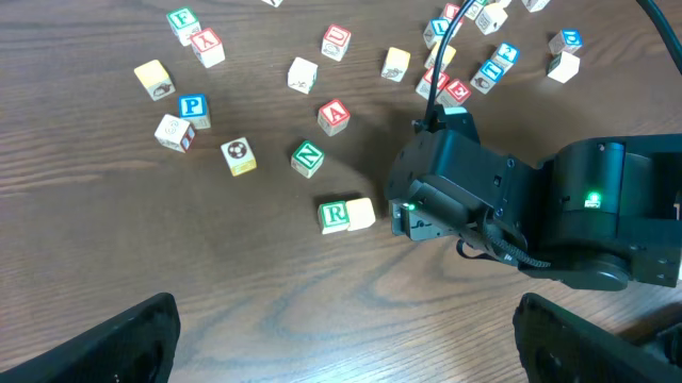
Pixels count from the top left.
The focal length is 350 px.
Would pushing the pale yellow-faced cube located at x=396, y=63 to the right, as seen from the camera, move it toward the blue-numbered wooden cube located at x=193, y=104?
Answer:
no
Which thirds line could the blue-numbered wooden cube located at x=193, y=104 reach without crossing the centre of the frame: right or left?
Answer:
left
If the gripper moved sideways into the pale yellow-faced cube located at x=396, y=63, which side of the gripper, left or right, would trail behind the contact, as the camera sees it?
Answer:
left
